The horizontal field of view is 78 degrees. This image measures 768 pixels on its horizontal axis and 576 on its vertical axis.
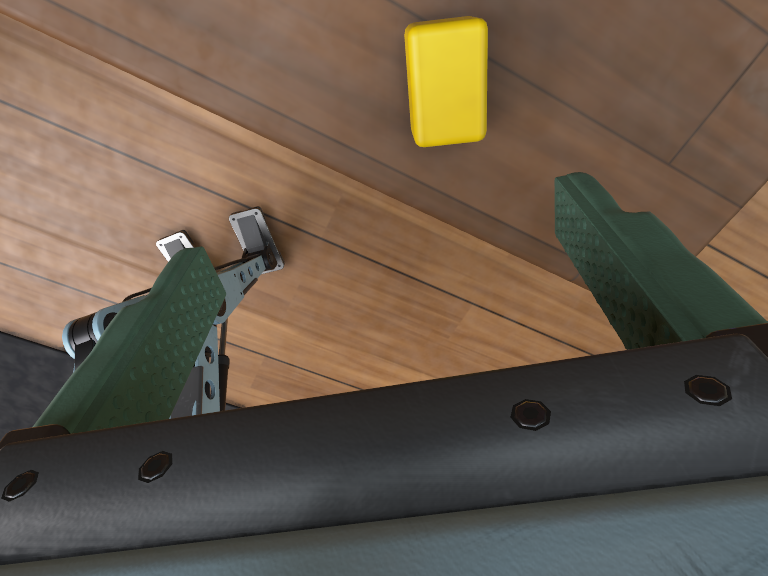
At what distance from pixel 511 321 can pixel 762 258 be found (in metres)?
0.760

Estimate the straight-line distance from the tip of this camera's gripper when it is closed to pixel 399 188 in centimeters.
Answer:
31.6

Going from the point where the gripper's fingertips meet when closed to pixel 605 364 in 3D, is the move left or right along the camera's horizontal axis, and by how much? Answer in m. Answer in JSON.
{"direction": "right", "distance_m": 0.031}

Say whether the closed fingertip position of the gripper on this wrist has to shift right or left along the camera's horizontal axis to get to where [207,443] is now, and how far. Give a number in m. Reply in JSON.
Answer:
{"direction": "left", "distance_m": 0.023}

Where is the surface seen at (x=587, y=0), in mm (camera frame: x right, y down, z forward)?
(163, -230, 378)

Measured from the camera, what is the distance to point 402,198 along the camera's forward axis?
0.463 metres

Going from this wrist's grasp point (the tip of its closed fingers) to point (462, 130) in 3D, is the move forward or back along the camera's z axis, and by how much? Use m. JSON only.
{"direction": "forward", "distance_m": 0.228}

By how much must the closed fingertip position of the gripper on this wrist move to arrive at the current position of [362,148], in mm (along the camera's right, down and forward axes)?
(-18, -113, 284)

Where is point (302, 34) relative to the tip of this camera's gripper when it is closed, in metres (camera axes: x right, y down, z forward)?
(-0.065, -0.192, 0.234)

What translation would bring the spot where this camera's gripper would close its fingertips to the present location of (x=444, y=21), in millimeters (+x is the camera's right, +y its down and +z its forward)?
(46, -180, 194)

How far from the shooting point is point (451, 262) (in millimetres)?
1403

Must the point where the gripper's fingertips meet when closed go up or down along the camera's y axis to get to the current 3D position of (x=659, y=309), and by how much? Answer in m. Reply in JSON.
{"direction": "down", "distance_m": 0.020}

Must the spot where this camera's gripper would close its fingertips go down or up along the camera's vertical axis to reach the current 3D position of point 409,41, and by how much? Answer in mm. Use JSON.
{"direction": "up", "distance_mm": 167}

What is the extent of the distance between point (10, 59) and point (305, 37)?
1.117m

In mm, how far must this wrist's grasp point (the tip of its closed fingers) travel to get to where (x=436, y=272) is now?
1278

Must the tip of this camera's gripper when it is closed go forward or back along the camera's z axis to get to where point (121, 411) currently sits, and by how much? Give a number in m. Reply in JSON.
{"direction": "back", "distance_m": 0.049}

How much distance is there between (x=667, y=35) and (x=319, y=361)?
1.361 metres

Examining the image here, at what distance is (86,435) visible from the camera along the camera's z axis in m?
0.072

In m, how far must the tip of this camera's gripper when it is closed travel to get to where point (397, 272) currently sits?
1.266

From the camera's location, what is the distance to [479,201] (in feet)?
1.527
